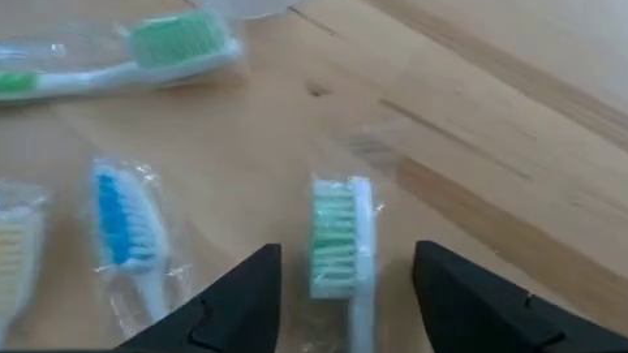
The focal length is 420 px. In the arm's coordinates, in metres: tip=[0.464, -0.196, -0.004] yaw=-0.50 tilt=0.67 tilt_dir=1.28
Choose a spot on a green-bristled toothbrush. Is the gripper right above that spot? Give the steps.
Green-bristled toothbrush: at (342, 240)
Spot straight below the gripper: (356, 256)
Offset right in the image ≈ -0.002 m
Offset up in the image ≈ 0.002 m
Image right, in the arm's axes = (cos(yaw), sin(yaw)) = (cos(-0.50), sin(-0.50)) = (0.878, -0.479)
Image up, in the arm's axes = (-sin(yaw), cos(yaw)) = (0.479, 0.878)
Move = offset right · image right + offset up · image up = -0.002 · (0.878, -0.479) + 0.002 · (0.479, 0.878) = (-0.001, 0.003) m
Target = tip + move = (0.464, -0.196) + (-0.001, 0.003) = (0.463, -0.193) m
Length of the move = √((-0.001)² + 0.003²) = 0.003 m
Lined up (within 0.02 m)? 0.003 < 0.02, so yes
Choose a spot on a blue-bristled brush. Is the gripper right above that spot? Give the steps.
Blue-bristled brush: at (128, 227)
Spot straight below the gripper: (356, 256)
Offset right in the image ≈ -0.056 m
Offset up in the image ≈ 0.006 m
Image right, in the arm's axes = (cos(yaw), sin(yaw)) = (cos(-0.50), sin(-0.50)) = (0.878, -0.479)
Image up, in the arm's axes = (-sin(yaw), cos(yaw)) = (0.479, 0.878)
Move = offset right · image right + offset up · image up = -0.056 · (0.878, -0.479) + 0.006 · (0.479, 0.878) = (-0.046, 0.032) m
Target = tip + move = (0.464, -0.196) + (-0.046, 0.032) = (0.418, -0.164) m
Length of the move = √((-0.046)² + 0.032²) = 0.056 m
Lined up (within 0.02 m)? 0.056 ≥ 0.02, so no
